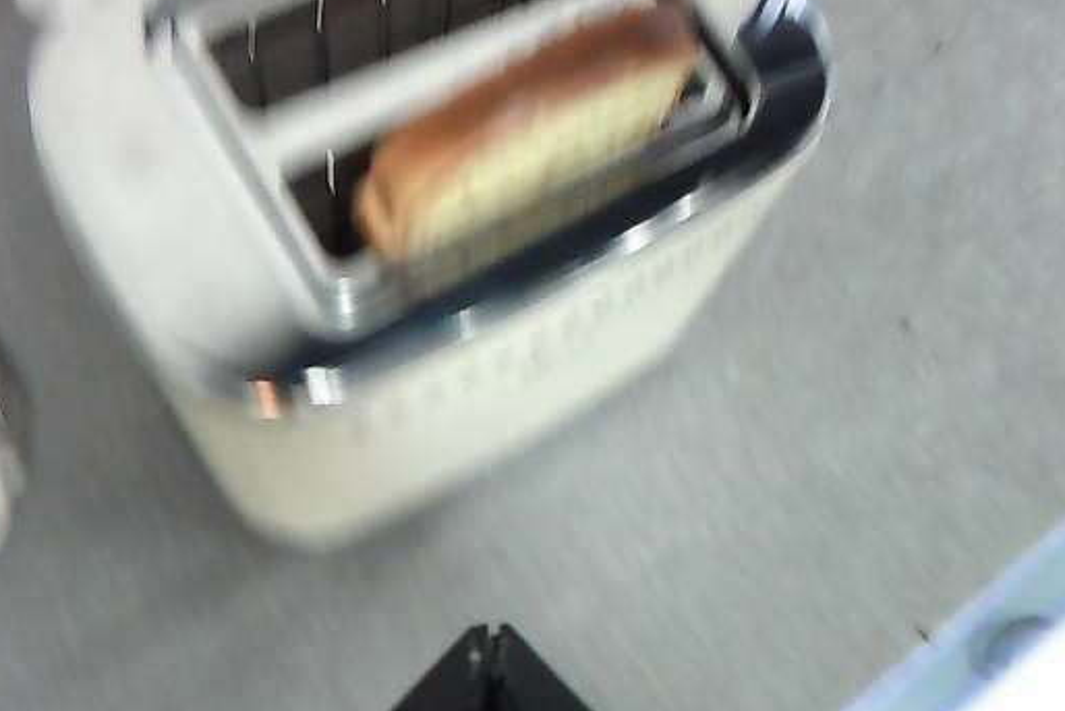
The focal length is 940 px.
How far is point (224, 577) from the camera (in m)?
0.423
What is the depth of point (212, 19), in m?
0.293
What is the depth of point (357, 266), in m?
0.275
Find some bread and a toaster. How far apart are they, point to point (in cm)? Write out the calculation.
Bread: at (591, 92), depth ≈ 25.3 cm
Toaster: at (342, 382), depth ≈ 26.5 cm
Gap in the image plane ≈ 10.3 cm
Depth gap = 26.5 − 25.3 = 1.2 cm
Total distance = √(gap in the image plane² + depth gap²) = √(10.3² + 1.2²) = 10.4 cm
